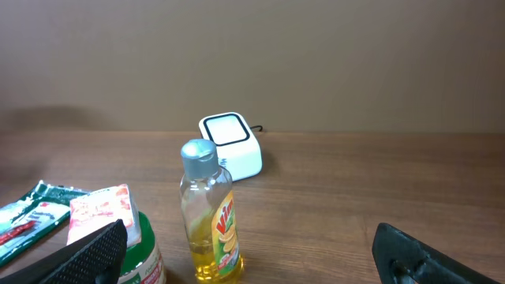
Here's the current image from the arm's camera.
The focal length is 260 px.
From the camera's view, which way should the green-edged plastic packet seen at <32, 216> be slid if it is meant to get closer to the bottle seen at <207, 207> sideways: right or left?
right
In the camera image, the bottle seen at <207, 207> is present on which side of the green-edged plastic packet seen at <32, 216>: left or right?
right
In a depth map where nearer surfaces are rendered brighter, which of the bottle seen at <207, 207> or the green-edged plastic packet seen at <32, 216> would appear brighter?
the bottle
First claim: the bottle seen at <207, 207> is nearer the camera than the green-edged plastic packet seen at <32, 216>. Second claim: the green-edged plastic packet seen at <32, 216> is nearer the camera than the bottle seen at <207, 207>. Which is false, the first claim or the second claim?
the second claim
